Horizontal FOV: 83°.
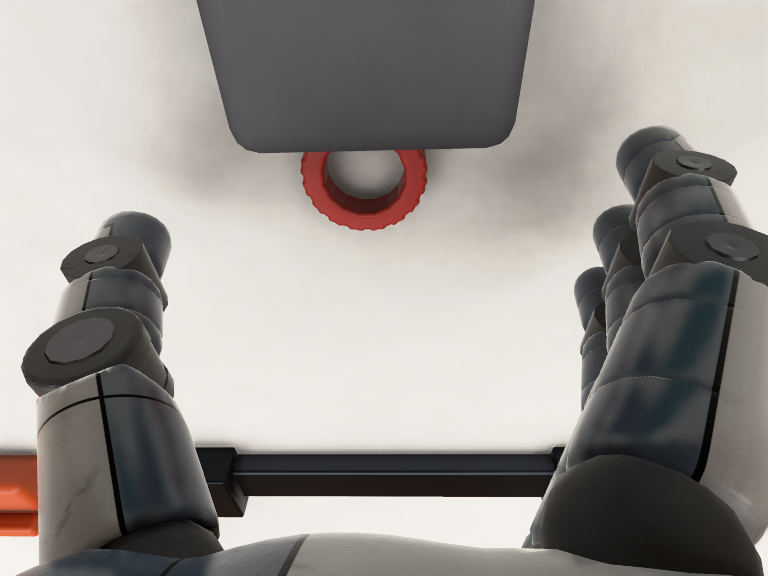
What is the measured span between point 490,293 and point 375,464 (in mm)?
146

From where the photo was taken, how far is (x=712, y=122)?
0.469ft

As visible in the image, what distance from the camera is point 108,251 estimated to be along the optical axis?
0.368 feet

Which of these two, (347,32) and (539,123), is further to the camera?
(539,123)

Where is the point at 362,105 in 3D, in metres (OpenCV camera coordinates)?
(-0.004, -0.035, 0.083)

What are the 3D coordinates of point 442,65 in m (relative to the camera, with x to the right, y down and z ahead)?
(0.011, -0.040, 0.079)

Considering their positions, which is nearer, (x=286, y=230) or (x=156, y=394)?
(x=156, y=394)

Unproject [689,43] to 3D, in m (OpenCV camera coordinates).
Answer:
(0.090, -0.072, 0.128)

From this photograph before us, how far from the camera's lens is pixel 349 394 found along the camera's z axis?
9.48 inches

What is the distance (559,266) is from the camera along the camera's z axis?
0.596 feet

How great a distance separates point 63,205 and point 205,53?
8.7 centimetres

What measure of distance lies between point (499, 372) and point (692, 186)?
15.5cm

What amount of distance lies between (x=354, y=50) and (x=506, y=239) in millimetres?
113

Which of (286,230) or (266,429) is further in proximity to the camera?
(266,429)

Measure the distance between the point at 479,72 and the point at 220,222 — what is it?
0.405 feet

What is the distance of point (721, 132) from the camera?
0.475 ft

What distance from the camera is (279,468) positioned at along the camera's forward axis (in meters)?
0.27

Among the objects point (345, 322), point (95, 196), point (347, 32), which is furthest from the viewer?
point (345, 322)

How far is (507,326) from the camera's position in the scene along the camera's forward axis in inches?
8.07

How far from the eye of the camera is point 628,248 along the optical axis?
0.361ft

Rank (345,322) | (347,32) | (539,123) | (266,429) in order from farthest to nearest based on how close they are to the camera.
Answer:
1. (266,429)
2. (345,322)
3. (539,123)
4. (347,32)

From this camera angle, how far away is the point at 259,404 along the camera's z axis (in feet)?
0.81

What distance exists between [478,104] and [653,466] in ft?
0.22
